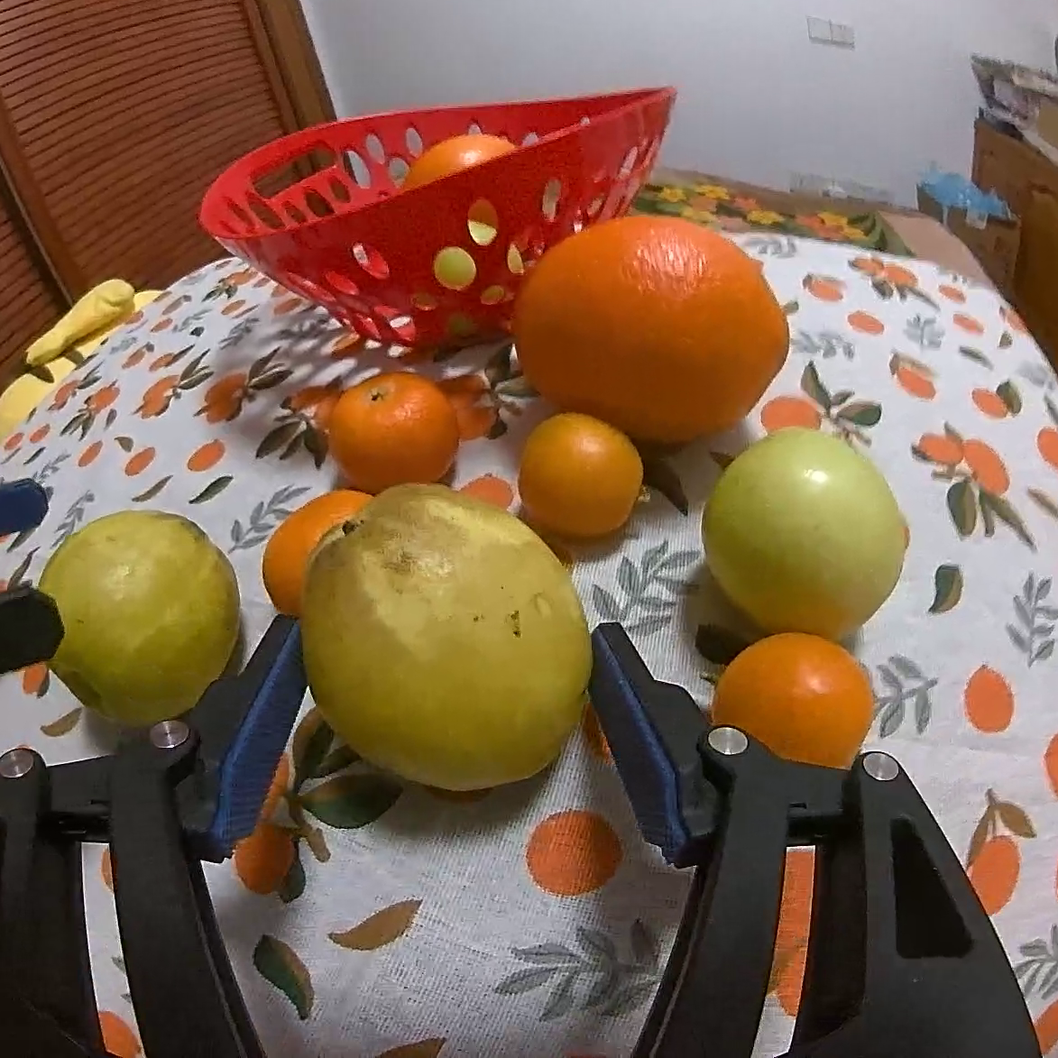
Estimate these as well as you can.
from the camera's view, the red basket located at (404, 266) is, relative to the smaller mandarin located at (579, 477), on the left.
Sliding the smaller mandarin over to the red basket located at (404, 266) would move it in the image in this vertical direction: up.
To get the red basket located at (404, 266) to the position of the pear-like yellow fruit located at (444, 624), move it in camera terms 15 mm right, 99 mm down and 96 mm back.
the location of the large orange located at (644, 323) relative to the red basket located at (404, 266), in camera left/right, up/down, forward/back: 67 mm right, 34 mm down and 48 mm back
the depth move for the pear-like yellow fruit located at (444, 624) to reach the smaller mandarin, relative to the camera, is farther
